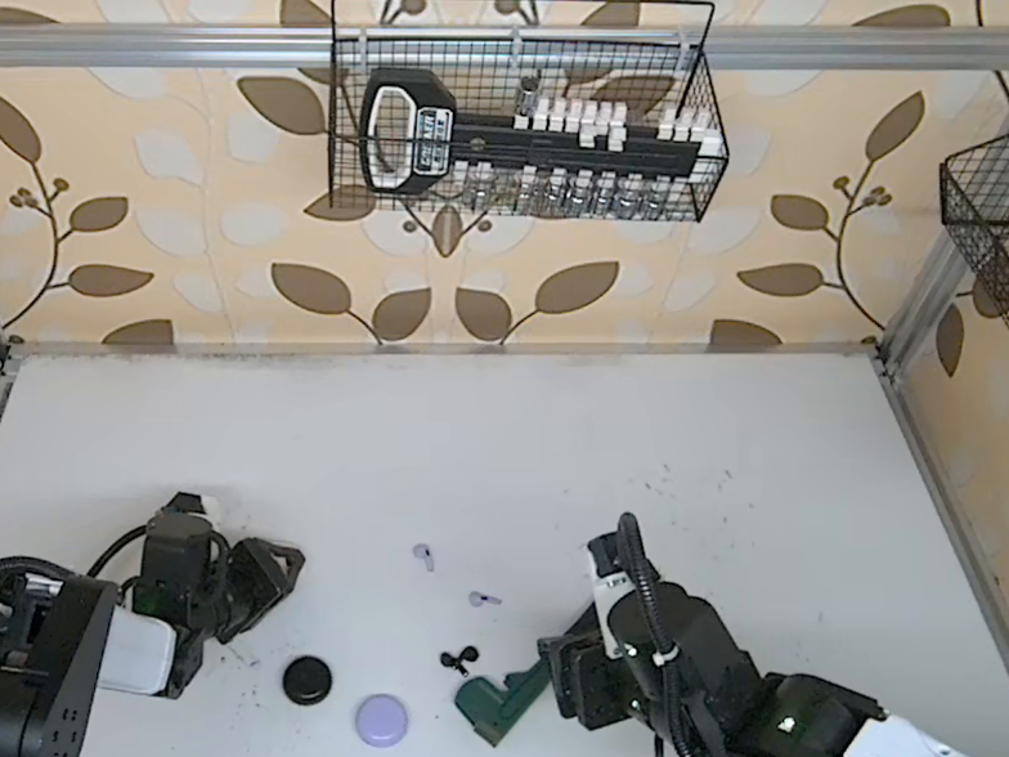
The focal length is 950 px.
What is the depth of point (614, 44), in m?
0.914
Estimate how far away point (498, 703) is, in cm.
90.6
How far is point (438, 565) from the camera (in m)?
1.022
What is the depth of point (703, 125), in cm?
83.2
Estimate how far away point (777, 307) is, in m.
1.200
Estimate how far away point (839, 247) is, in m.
1.136
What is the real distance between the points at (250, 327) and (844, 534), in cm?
75.3
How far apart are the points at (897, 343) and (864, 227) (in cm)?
19.4
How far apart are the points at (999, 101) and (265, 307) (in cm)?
84.3
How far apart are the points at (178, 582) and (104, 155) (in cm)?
51.9
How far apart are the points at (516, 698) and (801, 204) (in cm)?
65.5
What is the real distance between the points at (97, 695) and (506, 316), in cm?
80.4
